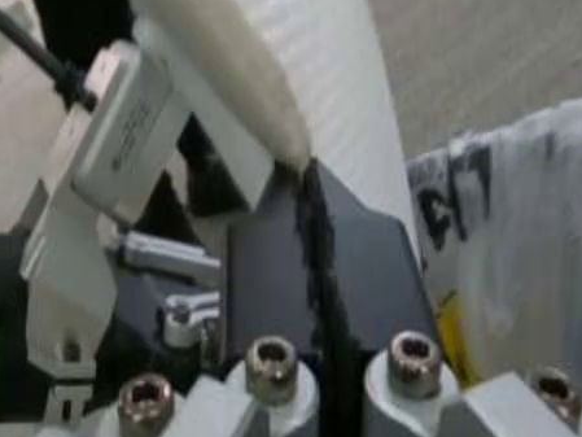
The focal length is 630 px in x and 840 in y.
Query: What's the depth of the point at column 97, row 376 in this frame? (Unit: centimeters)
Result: 16.1 centimeters
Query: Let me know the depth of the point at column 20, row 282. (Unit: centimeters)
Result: 15.9 centimeters
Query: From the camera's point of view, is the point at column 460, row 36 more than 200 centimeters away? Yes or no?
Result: No
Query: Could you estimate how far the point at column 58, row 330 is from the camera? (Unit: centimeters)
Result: 15.6 centimeters
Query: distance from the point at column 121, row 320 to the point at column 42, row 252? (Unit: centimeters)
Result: 2.5 centimeters
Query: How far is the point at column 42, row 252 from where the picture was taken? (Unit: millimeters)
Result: 157 millimeters
